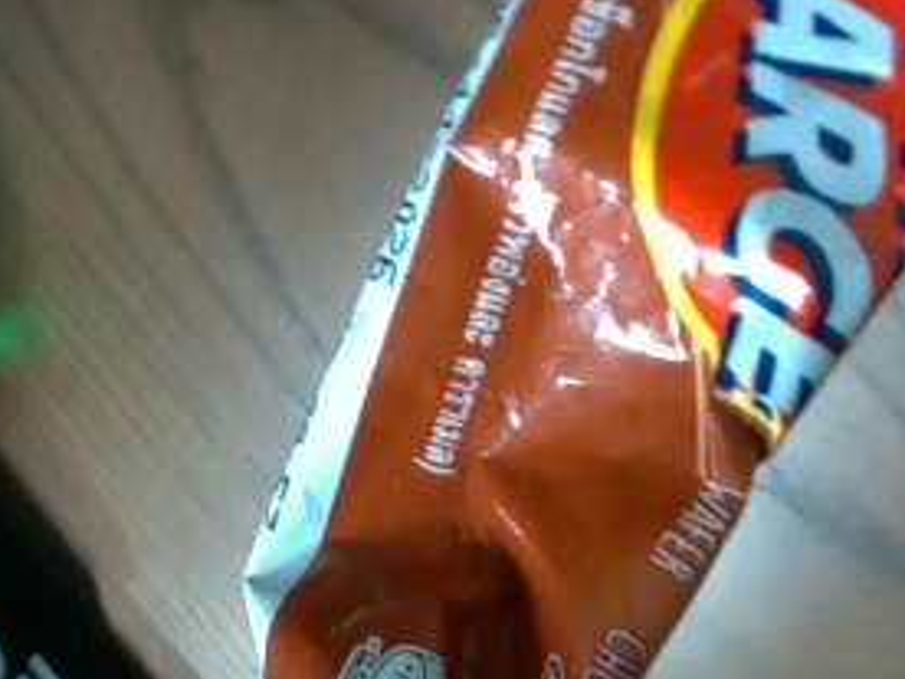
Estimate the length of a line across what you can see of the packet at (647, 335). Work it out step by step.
Actual size ≈ 3.2 cm
Opposite edges: (416, 182), (785, 426)
Size in the image = sqrt((785 - 416)^2 + (426 - 182)^2) = 442 px
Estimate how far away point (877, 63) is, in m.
0.065
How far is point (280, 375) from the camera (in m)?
0.233
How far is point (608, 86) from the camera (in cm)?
7.3
